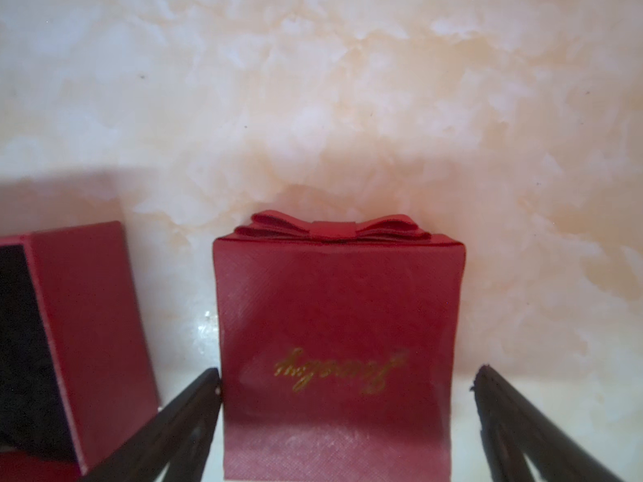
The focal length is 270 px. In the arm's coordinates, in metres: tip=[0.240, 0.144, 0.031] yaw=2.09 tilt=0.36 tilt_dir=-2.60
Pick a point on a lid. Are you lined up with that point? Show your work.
Lid: pixel (336, 314)
Going straight down, the gripper lands at: (347, 385)
Offset right in the picture ≈ -0.003 m
Offset up in the picture ≈ 0.025 m
Picture right, in the arm's axes = (cos(yaw), sin(yaw)) = (cos(2.09), sin(2.09)) = (-0.496, 0.868)
Picture up, in the arm's axes = (-sin(yaw), cos(yaw)) = (-0.868, -0.496)
Move = offset right × picture right + offset up × picture up = -0.003 × (-0.496, 0.868) + 0.025 × (-0.868, -0.496) = (-0.020, -0.015) m
New position = tip + move = (0.240, 0.144) + (-0.020, -0.015) = (0.220, 0.129) m
Distance to move = √((-0.020)² + (-0.015)²) = 0.025 m
Lined up (within 0.02 m)? 0.025 ≥ 0.02, so no
